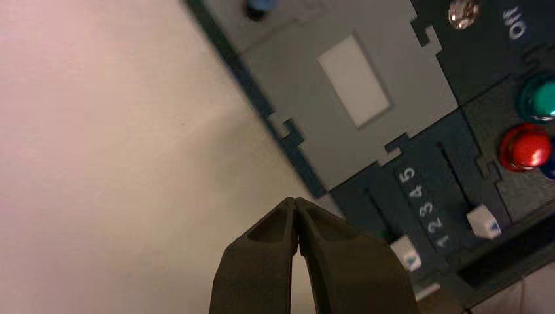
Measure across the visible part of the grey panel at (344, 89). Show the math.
Physical span ≈ 10.8 cm
Edges: (281, 120), (438, 44)
Apparent span = √((438 - 281)² + (120 - 44)²) = 174 px
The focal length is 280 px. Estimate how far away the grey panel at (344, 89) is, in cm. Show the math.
Depth = focal length × physical span / apparent span = 280 × 10.8 / 174 = 17.4 cm
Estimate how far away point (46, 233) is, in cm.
26.9
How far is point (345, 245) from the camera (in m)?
0.085
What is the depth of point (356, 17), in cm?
16.6
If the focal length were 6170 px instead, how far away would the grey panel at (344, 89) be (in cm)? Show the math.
Depth = focal length × physical span / apparent span = 6170 × 10.8 / 174 = 383.0 cm
